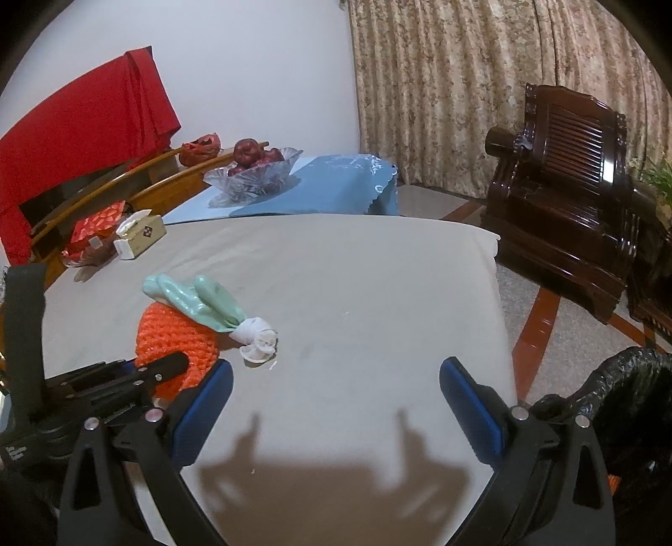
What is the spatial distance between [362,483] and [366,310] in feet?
0.523

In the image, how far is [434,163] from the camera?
184.6cm

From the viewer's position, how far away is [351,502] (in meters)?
0.117

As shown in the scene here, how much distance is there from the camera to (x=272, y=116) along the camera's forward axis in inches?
61.45

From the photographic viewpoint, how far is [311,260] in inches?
12.99

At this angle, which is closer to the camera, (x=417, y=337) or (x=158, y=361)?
(x=158, y=361)

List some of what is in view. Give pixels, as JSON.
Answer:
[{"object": "black-lined trash bin", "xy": [622, 378]}, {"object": "net", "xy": [177, 332]}, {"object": "dark wooden armchair", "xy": [567, 189]}]

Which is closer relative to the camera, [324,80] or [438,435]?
[438,435]

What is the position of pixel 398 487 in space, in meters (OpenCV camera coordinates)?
(0.038, 0.125, 0.120)

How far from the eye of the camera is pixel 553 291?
0.862m

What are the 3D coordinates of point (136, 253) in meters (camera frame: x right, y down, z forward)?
(-0.449, -0.073, 0.450)

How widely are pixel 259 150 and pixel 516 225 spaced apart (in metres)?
1.033

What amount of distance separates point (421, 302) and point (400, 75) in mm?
2227

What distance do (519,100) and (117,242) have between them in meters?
2.128

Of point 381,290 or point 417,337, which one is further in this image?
point 381,290

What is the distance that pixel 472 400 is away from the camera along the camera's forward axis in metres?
0.075

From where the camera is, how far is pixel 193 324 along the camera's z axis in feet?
0.671

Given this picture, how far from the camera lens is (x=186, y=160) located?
1109mm
